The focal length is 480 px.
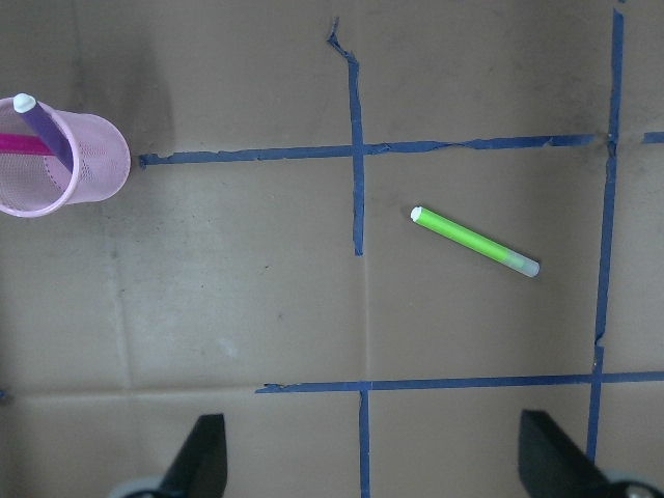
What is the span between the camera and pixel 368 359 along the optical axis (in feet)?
1.608

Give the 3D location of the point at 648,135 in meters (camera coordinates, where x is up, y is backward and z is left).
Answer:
(0.103, -0.445, -0.290)

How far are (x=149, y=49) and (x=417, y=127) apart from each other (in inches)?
10.07

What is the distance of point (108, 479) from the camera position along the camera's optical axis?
521mm

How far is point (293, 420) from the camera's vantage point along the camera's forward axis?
1.655 ft

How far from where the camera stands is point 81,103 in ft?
1.469

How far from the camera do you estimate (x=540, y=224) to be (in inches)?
18.18

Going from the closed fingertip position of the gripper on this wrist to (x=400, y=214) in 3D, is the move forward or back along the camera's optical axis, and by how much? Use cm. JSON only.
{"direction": "forward", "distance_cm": 30.3}

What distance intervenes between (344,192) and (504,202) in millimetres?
153

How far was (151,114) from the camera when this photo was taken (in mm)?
449

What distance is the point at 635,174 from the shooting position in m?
0.452

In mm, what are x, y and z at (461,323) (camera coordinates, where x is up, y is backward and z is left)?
(-78, -481, -123)

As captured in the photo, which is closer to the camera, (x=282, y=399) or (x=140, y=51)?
(x=140, y=51)

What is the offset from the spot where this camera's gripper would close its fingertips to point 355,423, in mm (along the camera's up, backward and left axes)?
(-127, -344, -7)

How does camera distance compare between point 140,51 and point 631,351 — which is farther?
point 631,351

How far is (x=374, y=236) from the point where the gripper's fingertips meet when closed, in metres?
0.315

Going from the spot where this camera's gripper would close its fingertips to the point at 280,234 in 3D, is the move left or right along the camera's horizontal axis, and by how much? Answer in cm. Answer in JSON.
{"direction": "left", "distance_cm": 6.7}

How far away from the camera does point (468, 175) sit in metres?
0.454

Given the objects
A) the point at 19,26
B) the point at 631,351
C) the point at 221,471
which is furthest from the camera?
the point at 631,351

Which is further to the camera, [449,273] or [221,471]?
[449,273]

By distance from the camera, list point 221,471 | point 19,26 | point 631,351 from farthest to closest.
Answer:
point 631,351 → point 19,26 → point 221,471

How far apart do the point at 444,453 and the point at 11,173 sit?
1.608ft

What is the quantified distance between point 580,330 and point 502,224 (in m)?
0.136

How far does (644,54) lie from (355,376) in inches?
16.06

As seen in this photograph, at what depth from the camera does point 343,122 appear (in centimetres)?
44.7

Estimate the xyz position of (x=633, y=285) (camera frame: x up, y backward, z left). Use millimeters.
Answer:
(-40, -471, -291)

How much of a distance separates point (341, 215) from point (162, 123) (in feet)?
0.621
